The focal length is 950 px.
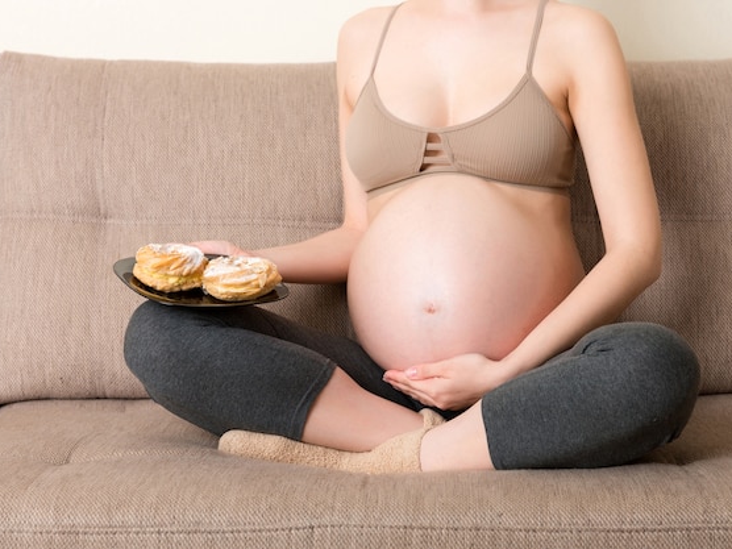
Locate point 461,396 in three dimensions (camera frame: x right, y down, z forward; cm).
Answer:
(13, 16, 127)

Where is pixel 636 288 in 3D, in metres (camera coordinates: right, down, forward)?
(0.38, 0.02, 1.32)

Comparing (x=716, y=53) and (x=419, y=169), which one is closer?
(x=419, y=169)

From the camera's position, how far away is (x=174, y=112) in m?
1.68

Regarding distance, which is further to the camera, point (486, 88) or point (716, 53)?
point (716, 53)

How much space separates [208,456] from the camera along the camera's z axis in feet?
3.91

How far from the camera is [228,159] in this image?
166 cm

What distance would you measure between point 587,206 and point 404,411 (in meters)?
0.60

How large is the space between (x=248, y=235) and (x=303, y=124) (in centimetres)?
22

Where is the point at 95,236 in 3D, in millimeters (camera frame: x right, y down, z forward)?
(-465, -66, 1639)

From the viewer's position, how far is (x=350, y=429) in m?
1.23

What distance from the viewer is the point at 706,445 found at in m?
1.23

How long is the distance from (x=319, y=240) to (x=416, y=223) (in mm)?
214

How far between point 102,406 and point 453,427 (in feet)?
2.22

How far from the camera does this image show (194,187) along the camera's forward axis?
1647mm

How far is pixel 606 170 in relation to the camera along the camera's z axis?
4.48 ft

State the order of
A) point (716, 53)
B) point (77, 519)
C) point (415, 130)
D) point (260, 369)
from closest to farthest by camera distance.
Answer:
point (77, 519), point (260, 369), point (415, 130), point (716, 53)

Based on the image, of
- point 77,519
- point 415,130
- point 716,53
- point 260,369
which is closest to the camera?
point 77,519

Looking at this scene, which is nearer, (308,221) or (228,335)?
(228,335)

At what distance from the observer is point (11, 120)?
1.67m

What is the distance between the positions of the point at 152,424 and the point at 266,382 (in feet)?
0.99

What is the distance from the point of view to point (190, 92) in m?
1.69

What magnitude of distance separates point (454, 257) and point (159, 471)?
506 mm
